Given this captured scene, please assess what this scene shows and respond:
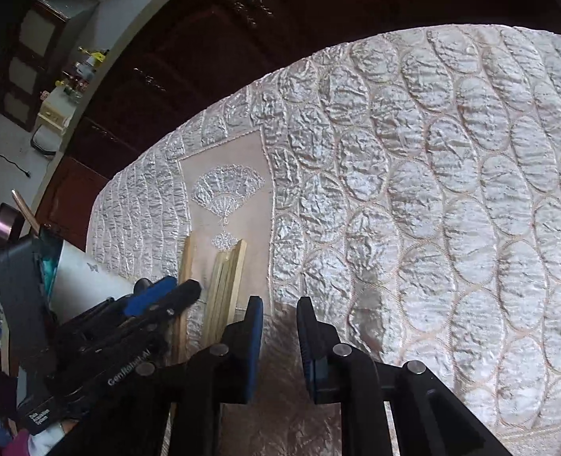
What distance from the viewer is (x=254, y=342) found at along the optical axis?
8.9 centimetres

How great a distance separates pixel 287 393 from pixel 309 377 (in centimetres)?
6.4

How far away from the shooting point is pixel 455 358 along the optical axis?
80mm

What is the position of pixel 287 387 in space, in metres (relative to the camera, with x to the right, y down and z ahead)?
(0.004, 0.092, 0.120)

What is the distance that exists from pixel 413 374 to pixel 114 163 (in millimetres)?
1416

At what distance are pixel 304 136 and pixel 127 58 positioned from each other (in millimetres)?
838

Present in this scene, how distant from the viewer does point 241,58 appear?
2.019 feet

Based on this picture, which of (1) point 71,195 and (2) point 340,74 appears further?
(1) point 71,195

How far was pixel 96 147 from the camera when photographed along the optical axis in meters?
0.92

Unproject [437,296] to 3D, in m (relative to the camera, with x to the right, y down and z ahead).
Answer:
(0.078, 0.033, 0.099)

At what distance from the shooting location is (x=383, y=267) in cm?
12.0

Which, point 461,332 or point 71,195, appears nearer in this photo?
point 461,332

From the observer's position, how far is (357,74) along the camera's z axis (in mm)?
128

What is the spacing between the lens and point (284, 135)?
16.2cm

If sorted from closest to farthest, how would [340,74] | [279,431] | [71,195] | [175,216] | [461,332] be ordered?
[461,332] → [279,431] → [340,74] → [175,216] → [71,195]

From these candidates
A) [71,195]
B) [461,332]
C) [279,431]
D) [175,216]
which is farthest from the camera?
[71,195]

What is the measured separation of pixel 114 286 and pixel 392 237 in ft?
0.94

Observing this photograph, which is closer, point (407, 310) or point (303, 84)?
point (407, 310)

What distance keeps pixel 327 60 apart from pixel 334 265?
137mm

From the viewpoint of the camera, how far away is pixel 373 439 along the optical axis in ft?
0.13

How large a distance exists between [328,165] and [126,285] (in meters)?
0.27

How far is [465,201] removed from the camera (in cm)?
10.2

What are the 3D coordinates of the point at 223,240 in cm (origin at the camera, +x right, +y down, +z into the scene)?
(-4.6, 1.0, 19.2)
